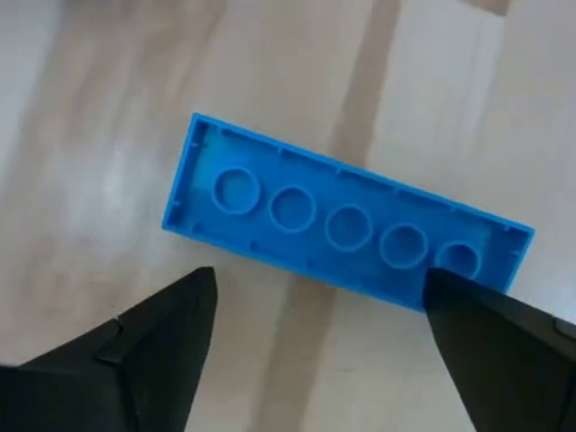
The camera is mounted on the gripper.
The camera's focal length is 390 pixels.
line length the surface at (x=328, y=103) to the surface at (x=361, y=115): 0.4 inches
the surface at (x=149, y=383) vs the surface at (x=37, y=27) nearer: The surface at (x=149, y=383)
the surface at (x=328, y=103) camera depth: 4.5 inches
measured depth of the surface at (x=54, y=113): 4.4 inches
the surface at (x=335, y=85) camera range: 4.6 inches
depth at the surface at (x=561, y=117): 4.7 inches
